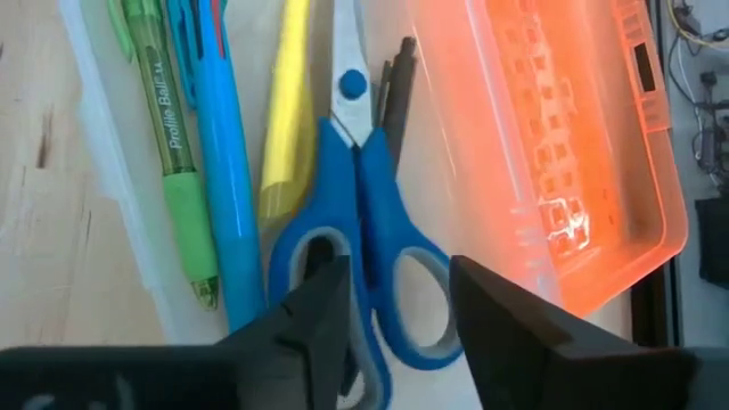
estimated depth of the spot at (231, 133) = 12cm
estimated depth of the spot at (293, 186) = 13cm
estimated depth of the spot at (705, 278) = 206cm
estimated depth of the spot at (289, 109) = 13cm
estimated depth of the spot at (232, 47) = 13cm
